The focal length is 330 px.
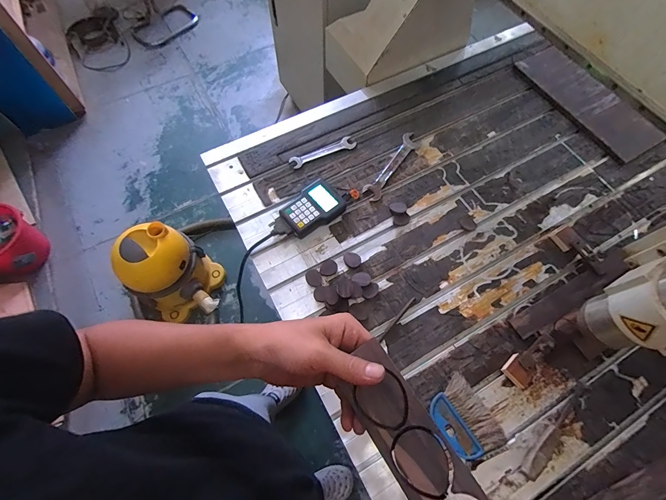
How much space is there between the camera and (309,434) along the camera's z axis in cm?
131.6

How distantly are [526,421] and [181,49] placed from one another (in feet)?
8.952

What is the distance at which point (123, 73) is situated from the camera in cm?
219.2

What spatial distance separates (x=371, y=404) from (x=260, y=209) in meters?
0.672

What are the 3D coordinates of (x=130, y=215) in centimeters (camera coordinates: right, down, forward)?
(-105.4, -17.9, 171.5)

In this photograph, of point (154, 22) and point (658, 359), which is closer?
point (658, 359)

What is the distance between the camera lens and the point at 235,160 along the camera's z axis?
2.985 ft

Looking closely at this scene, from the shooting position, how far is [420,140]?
0.945 m

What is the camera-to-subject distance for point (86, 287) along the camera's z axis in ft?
5.157

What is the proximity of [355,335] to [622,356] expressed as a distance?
745mm

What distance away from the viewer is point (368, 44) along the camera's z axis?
102.2 centimetres

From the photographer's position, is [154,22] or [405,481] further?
[154,22]

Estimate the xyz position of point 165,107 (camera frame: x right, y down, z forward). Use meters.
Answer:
(-1.031, -0.876, 2.030)

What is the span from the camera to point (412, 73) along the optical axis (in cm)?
106.5

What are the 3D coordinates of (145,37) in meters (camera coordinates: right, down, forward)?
(-1.272, -1.441, 2.236)

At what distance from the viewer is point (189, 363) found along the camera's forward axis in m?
0.340

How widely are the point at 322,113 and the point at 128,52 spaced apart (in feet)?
6.551

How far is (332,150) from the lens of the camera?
92.7 centimetres

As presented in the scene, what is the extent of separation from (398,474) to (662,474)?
71.1 centimetres

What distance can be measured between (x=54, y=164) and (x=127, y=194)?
461mm

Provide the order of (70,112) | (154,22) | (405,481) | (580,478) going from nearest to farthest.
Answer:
(405,481) → (580,478) → (70,112) → (154,22)

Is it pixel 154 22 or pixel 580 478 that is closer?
pixel 580 478

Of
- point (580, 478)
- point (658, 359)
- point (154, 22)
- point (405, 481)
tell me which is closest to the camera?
point (405, 481)
